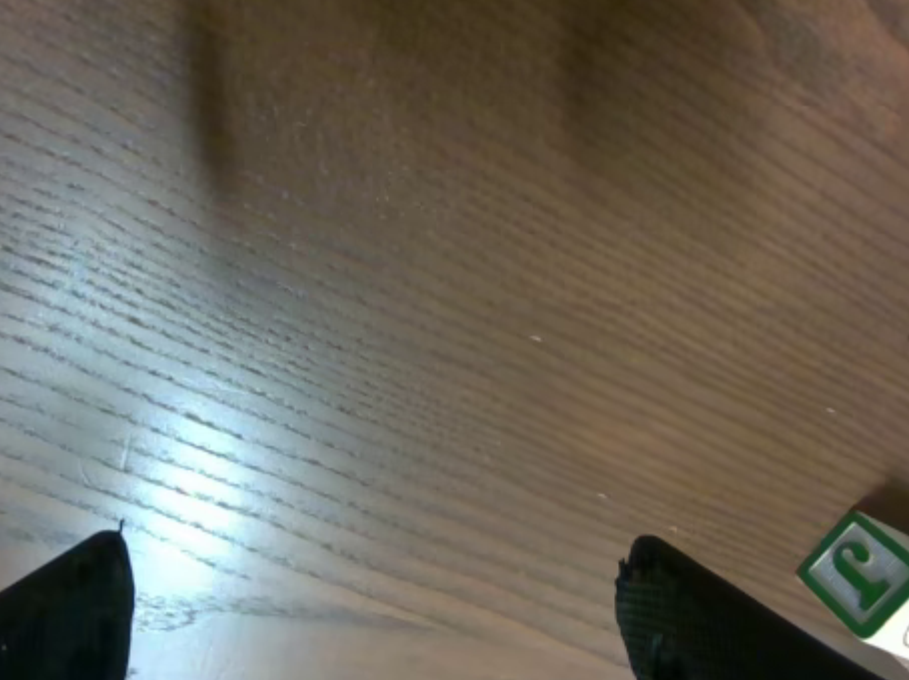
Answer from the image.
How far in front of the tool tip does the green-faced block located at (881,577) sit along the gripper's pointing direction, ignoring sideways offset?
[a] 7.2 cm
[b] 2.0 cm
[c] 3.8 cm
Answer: [a]
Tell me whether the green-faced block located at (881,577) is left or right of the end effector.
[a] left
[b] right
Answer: [b]
